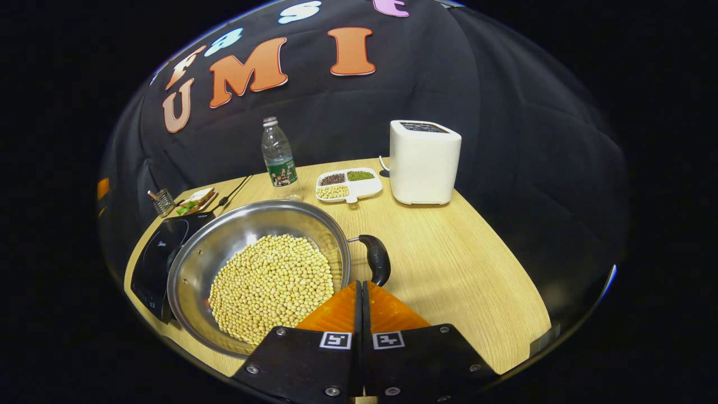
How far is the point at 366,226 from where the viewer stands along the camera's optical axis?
11.45 inches

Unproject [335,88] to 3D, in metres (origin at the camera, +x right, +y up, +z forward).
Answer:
(-0.080, 0.449, 0.476)

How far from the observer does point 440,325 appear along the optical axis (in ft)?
0.205

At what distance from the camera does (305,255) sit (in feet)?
0.747

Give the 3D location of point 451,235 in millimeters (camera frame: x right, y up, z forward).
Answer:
(147, -54, 253)

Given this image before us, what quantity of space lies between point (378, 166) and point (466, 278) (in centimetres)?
40.4

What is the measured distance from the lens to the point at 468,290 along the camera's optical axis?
6.57 inches

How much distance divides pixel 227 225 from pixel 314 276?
0.174m

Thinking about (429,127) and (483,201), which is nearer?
(429,127)

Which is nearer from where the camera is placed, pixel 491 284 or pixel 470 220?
pixel 491 284

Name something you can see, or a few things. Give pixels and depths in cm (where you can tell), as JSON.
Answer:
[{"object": "wide steel pot", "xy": [235, 230], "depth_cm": 23.8}, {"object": "black induction cooktop", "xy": [160, 252]}, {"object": "white appliance", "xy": [423, 163], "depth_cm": 26.9}, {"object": "water bottle", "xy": [277, 160]}]

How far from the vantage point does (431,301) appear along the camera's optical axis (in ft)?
0.545

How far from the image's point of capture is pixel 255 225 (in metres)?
0.254

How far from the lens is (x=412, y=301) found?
171 mm

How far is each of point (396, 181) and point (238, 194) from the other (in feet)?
1.433

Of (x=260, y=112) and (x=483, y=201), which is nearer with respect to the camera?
(x=260, y=112)

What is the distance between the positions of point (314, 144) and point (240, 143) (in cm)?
30.0

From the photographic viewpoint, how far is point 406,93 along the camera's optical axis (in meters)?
0.497
